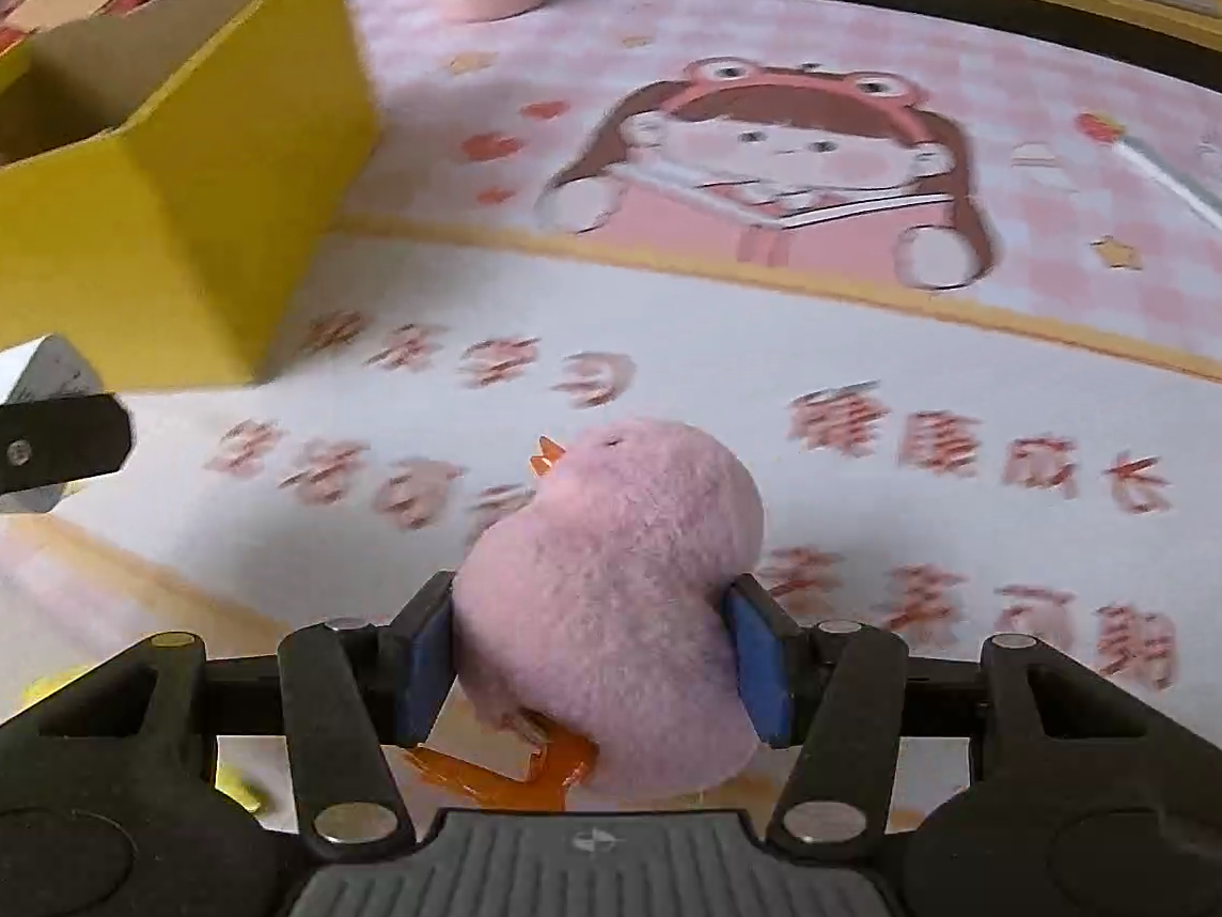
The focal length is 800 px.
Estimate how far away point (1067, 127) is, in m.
0.395
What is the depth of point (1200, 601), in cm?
19.6
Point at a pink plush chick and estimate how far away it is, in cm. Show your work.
Position in the image: (619, 600)
Endpoints: (454, 603), (716, 611)
Apparent size = sqrt((716 - 454)**2 + (611 - 603)**2) = 262 px
Physical size ~ 4.1 cm
Depth = focal length * physical size / apparent size = 800 * 4.1 / 262 = 12.5 cm
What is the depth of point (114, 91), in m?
0.415
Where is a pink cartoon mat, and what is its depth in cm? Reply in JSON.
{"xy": [832, 290], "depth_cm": 31.0}
